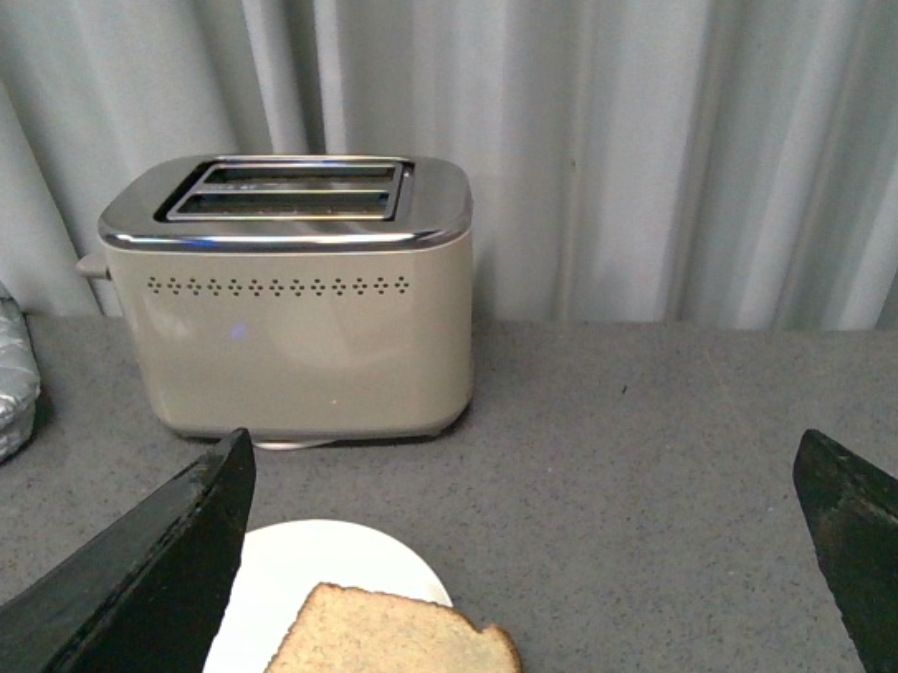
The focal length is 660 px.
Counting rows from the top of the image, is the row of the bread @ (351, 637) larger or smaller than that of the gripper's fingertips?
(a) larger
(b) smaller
(a) larger
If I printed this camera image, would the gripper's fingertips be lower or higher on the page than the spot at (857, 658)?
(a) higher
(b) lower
(a) higher
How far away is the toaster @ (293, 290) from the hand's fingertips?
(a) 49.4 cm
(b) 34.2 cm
(b) 34.2 cm
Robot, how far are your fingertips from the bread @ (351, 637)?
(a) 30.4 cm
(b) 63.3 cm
(a) 30.4 cm
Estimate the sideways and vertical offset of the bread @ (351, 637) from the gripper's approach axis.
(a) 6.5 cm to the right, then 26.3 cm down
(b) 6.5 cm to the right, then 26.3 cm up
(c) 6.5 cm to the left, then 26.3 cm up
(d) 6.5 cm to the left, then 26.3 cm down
(d) 6.5 cm to the left, then 26.3 cm down
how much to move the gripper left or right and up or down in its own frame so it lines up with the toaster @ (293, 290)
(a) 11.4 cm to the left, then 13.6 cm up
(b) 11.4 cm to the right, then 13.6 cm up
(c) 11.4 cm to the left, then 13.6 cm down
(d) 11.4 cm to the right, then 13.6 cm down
(c) 11.4 cm to the left, then 13.6 cm down
